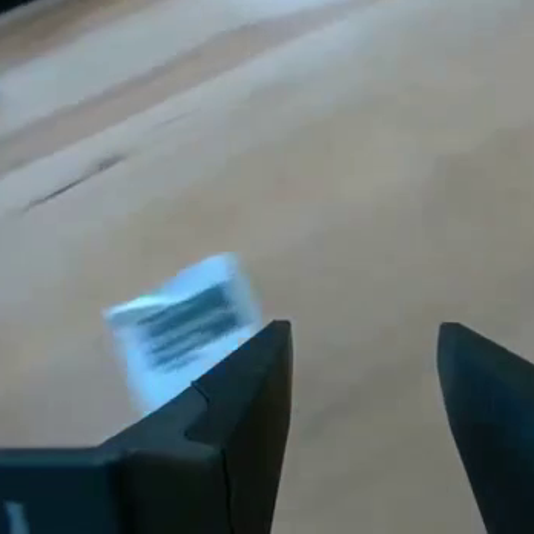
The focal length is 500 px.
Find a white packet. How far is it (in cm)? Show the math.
Location: (178, 327)
Edges: (124, 363), (252, 296)
Size in the image = sqrt((252 - 124)^2 + (363 - 296)^2) = 144 px
True size: about 5.2 cm
Distance = focal length * true size / size in the image = 500 * 5.2 / 144 = 18.1 cm
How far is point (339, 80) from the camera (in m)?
0.213
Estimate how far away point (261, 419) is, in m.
0.074
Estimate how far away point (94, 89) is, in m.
0.223
